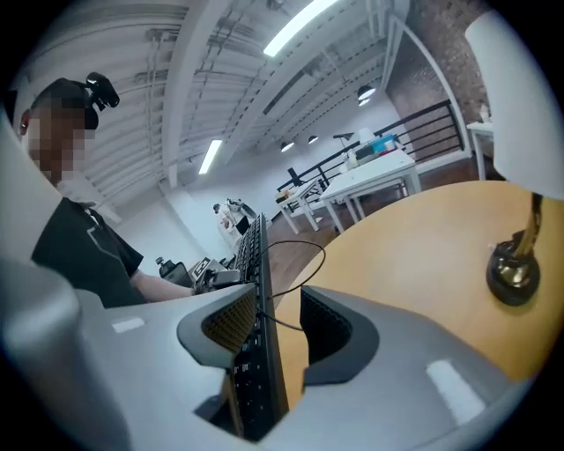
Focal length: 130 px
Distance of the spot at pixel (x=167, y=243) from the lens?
about 302.2 centimetres
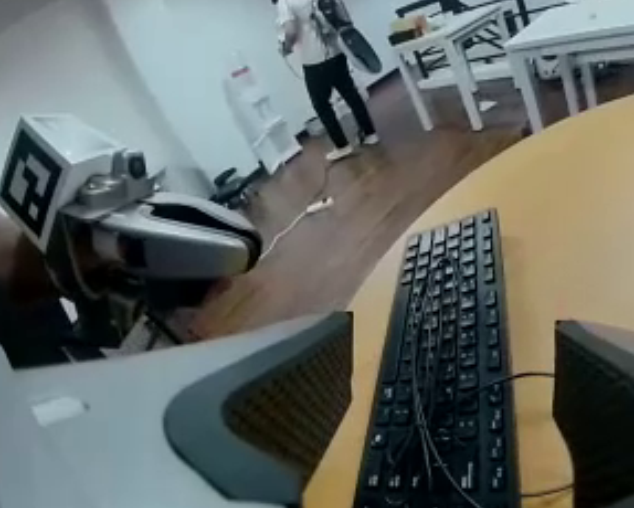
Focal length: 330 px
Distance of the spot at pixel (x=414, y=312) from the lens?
about 34.6 centimetres
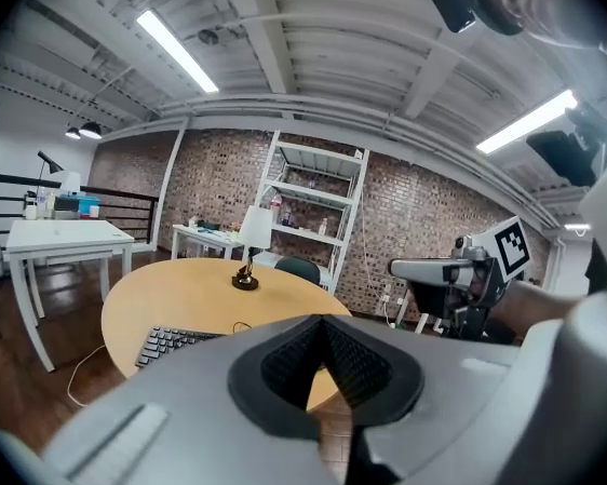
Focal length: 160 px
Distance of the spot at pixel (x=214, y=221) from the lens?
about 240.7 centimetres
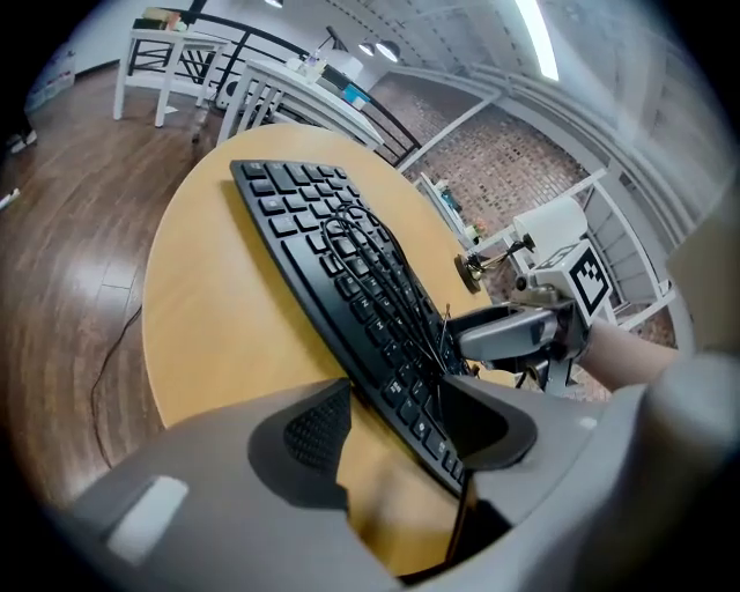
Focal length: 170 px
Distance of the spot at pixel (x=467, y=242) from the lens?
about 142.5 centimetres
